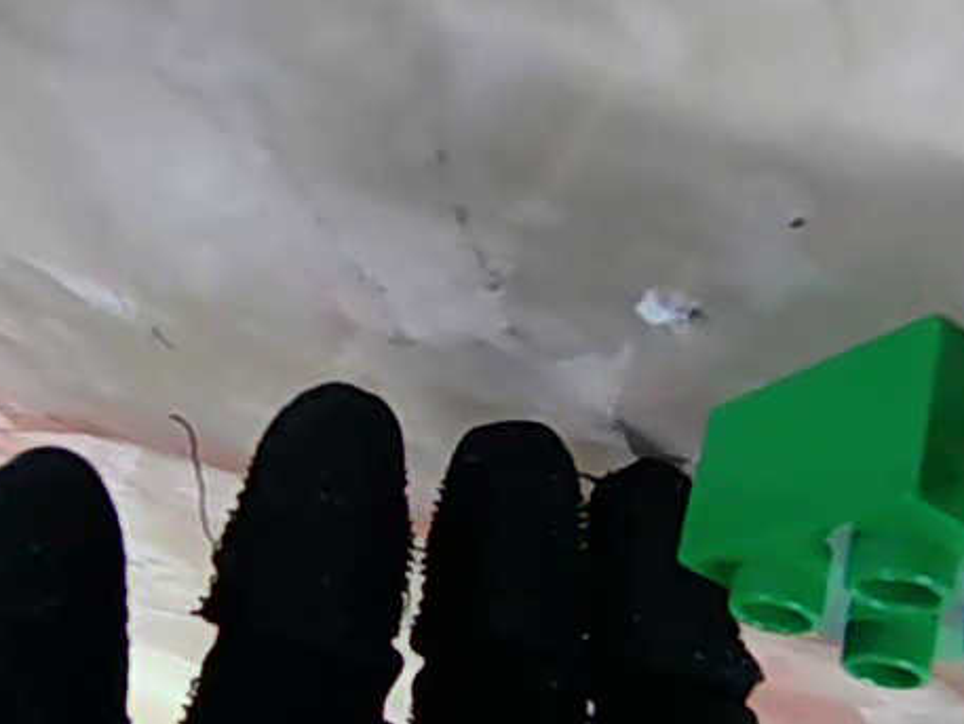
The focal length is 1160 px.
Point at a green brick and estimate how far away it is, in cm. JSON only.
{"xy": [870, 522], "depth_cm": 9.3}
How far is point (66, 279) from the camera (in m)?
0.15
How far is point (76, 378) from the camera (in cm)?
18.2
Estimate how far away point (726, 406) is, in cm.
12.5
